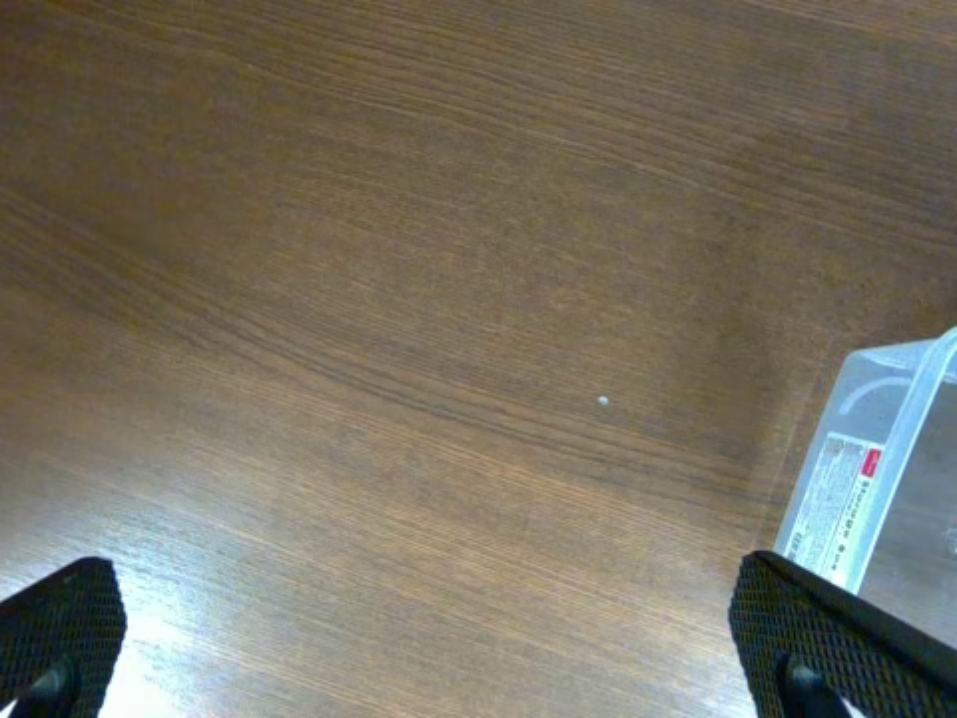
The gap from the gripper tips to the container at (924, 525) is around 361 millimetres.
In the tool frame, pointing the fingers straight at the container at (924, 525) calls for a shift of 260 millimetres to the right and 155 millimetres down.
